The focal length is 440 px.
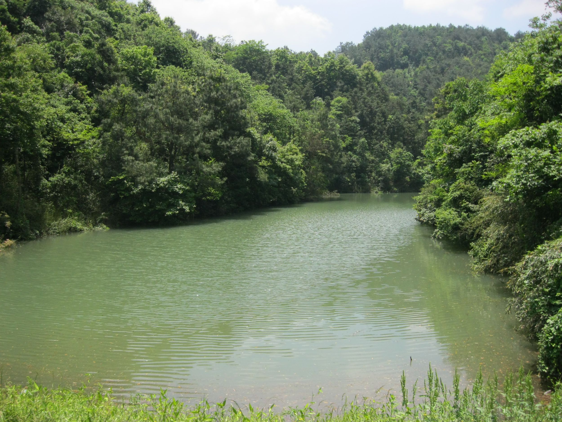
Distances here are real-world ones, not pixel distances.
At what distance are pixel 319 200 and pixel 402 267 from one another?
3572cm

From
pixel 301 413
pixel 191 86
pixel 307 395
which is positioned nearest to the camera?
pixel 301 413

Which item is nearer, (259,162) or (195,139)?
(195,139)

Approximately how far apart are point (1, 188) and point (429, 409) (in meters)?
23.5

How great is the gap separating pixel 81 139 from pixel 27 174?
3.56 m

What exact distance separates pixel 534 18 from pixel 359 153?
51.2m

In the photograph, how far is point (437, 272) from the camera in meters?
14.8

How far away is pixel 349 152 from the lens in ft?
211

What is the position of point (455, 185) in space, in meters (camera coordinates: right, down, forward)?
(7.37, -1.06, 18.78)

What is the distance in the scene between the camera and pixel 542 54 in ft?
36.6

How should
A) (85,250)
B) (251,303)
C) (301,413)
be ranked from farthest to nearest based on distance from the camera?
(85,250)
(251,303)
(301,413)

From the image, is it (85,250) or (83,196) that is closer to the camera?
(85,250)

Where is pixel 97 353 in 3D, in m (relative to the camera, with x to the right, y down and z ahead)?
(-3.38, 2.61, 8.16)

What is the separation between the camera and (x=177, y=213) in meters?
29.5

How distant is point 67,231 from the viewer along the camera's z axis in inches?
984

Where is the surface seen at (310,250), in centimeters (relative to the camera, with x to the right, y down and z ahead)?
(128, 171, 1927)

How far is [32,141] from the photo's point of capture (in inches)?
848

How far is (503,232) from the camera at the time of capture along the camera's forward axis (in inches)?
455

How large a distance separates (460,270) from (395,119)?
59.6 m

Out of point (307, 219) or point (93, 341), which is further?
point (307, 219)

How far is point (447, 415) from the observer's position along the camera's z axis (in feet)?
16.1

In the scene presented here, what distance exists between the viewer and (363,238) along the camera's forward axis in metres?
22.3

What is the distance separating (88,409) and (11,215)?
20.1 metres
